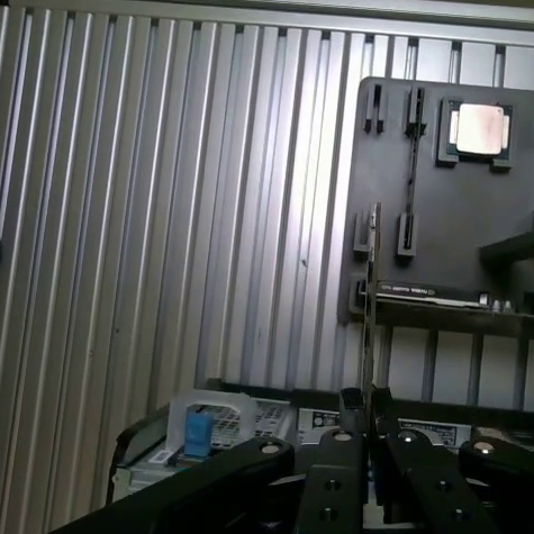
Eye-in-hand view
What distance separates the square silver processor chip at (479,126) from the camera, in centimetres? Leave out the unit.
37.2
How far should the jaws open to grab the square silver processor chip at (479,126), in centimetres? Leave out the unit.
4.8
